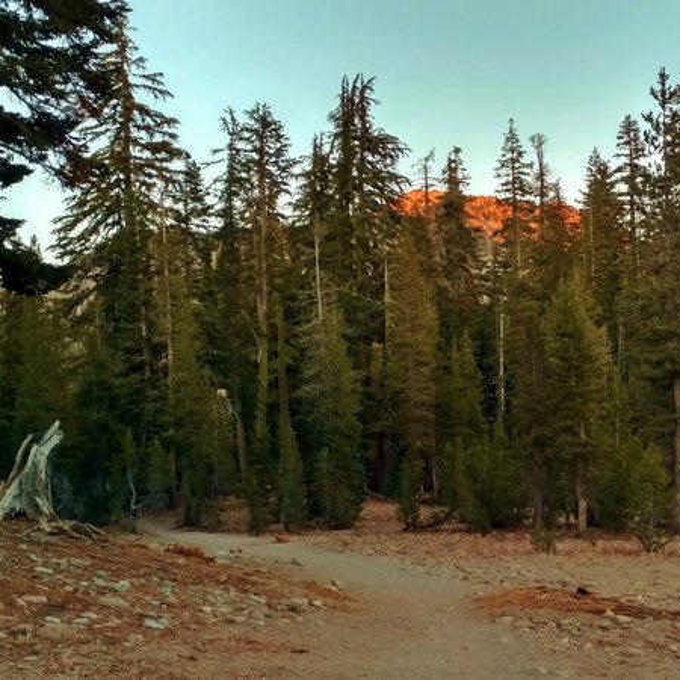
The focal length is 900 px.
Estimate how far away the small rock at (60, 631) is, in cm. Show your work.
Opposite edges: (37, 630), (77, 633)
Actual size ≈ 38.5 cm
Size in pixels = sqrt((77 - 37)^2 + (633 - 630)^2) = 40 px
Distance from the camera = focal length * actual size / size in pixels = 900 * 38.5 / 40 = 866.2 cm
